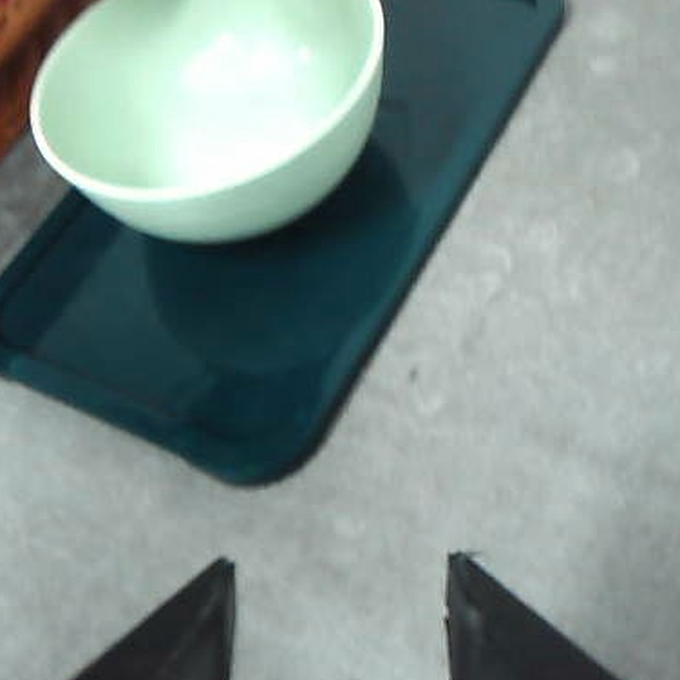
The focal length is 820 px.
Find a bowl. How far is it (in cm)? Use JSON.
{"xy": [207, 98], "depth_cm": 34.9}
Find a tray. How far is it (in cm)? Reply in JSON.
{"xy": [223, 353], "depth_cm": 30.5}
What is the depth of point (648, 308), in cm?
28.1
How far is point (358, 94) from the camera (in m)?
0.27
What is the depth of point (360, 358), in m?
0.29
